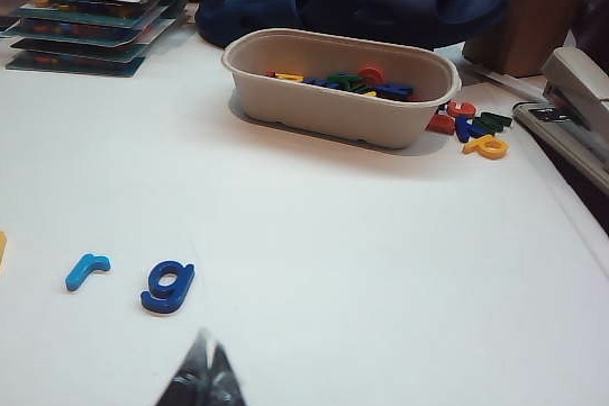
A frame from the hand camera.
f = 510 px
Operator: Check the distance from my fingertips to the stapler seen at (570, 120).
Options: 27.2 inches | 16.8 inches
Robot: 16.8 inches
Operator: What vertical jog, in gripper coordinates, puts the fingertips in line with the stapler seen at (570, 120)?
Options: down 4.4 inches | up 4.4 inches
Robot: down 4.4 inches
